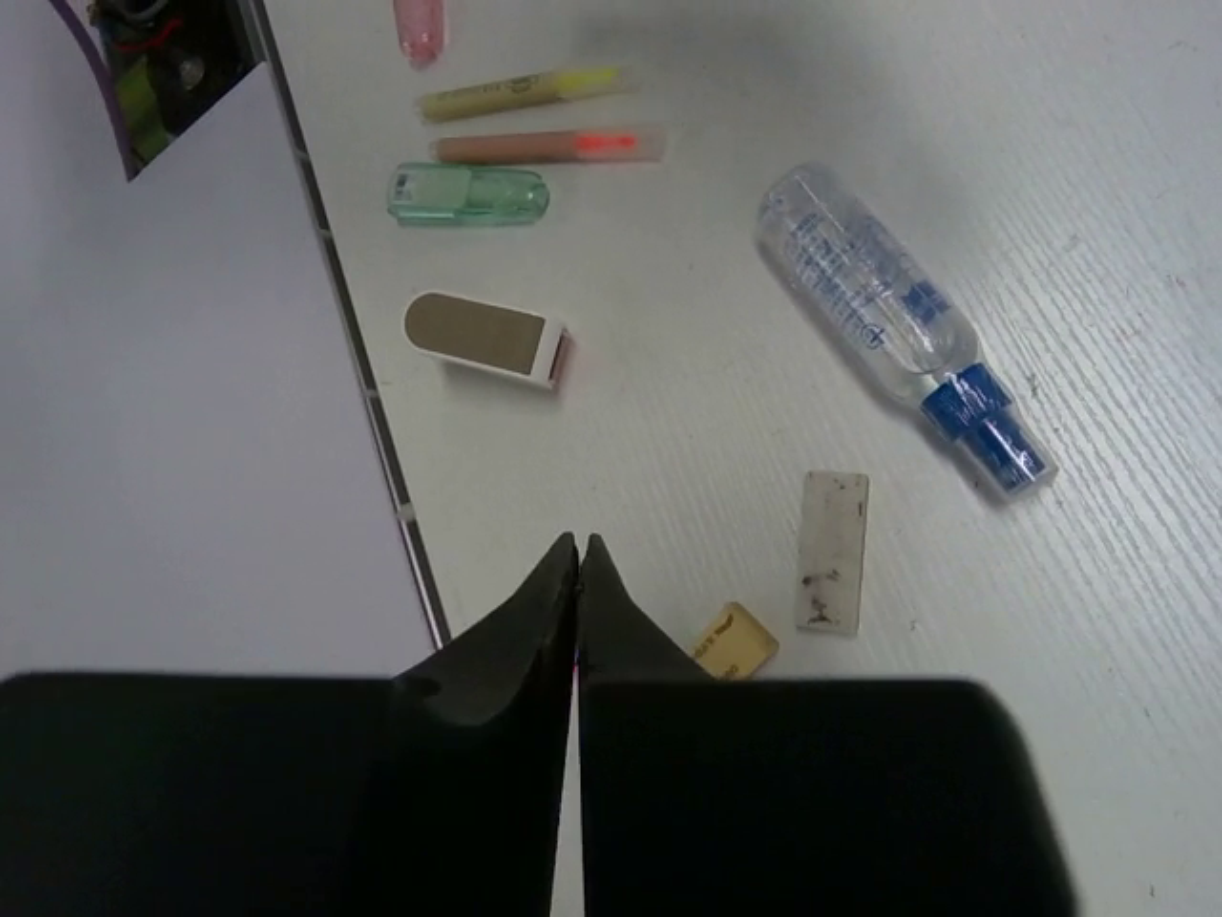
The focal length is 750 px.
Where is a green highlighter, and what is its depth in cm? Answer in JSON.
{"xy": [430, 191], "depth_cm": 34.6}
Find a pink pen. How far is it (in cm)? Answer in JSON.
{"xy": [417, 39], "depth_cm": 36.7}
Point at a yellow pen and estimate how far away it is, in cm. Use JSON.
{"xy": [587, 81], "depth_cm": 32.3}
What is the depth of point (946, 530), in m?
0.250
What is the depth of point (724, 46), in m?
0.305
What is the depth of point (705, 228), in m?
0.299
